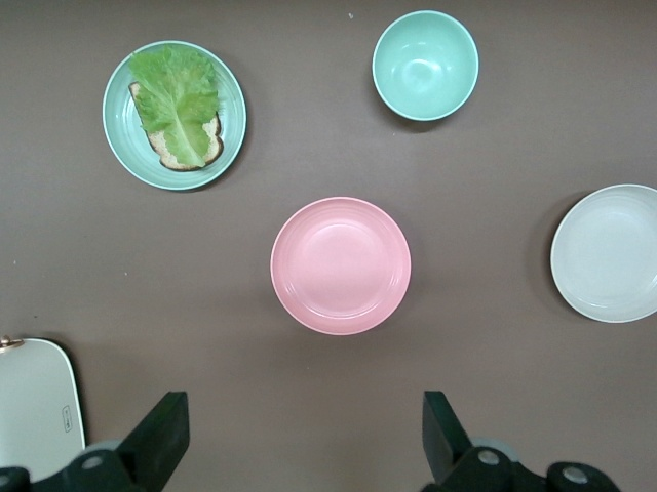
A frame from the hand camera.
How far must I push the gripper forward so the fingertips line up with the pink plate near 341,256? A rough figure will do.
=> Around 42 cm
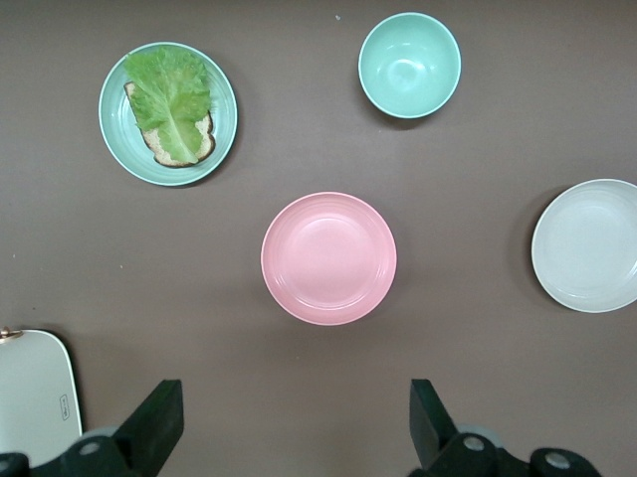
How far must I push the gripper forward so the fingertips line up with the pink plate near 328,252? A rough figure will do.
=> Around 42 cm
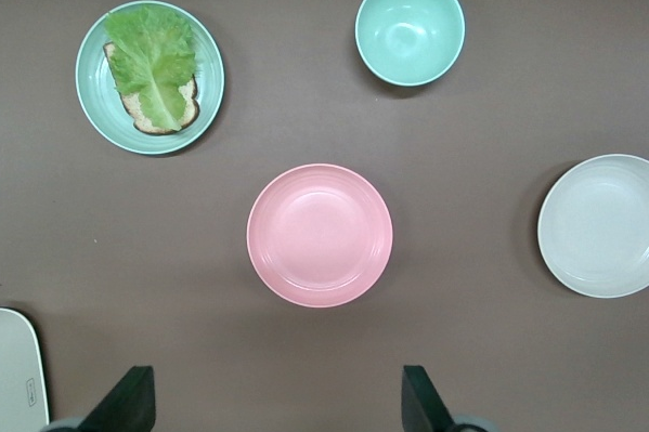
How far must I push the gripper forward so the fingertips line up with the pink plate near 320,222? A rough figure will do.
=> Around 43 cm
